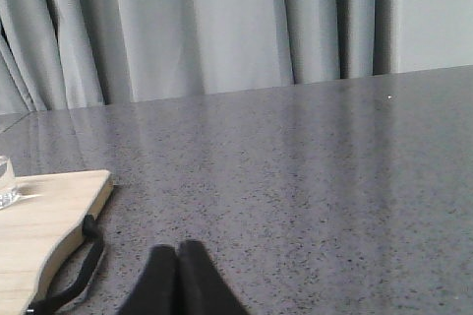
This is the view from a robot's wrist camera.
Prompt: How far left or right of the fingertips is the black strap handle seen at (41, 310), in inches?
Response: 2.9 in left

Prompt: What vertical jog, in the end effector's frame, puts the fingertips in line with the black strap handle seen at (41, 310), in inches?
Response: 3.9 in down

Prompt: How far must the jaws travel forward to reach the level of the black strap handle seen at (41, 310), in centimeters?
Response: approximately 11.2 cm

